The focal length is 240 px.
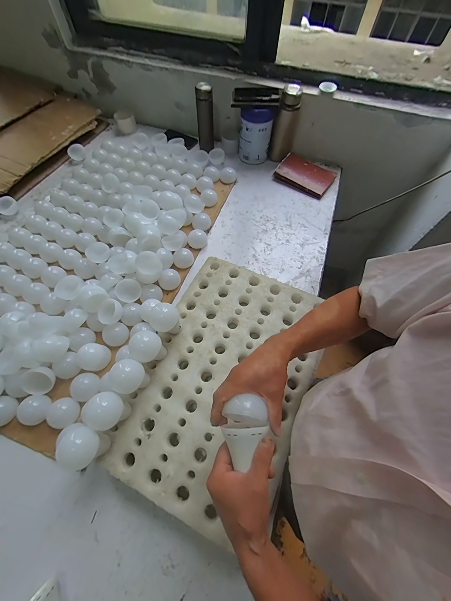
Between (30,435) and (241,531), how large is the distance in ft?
1.789

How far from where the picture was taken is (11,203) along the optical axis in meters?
0.866

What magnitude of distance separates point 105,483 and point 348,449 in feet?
1.630

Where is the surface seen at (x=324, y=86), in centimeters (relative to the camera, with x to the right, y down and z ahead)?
(34.2, -74.0, 83.4)

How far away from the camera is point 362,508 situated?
251 mm

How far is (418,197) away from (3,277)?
4.845 feet

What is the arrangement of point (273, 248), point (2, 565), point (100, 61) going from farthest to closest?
point (100, 61), point (273, 248), point (2, 565)

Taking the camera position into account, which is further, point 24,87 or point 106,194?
point 24,87

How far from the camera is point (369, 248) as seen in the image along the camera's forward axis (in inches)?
48.90

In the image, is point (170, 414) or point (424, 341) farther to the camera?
point (170, 414)

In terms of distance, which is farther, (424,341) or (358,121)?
(358,121)

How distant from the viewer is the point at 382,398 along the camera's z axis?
0.258 m

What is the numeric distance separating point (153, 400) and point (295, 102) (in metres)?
1.033

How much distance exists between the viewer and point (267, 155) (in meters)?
0.987

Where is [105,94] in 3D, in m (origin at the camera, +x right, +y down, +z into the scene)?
(-0.556, -0.956, 1.116)

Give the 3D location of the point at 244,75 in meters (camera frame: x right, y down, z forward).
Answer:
(0.071, -0.830, 0.886)

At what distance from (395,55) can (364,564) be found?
1650mm

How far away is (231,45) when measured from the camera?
2.807 ft

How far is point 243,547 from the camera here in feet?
0.846

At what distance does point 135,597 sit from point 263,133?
1291mm

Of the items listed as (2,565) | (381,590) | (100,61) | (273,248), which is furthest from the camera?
(100,61)

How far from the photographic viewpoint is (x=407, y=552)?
0.203 meters

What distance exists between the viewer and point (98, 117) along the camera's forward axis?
1086mm
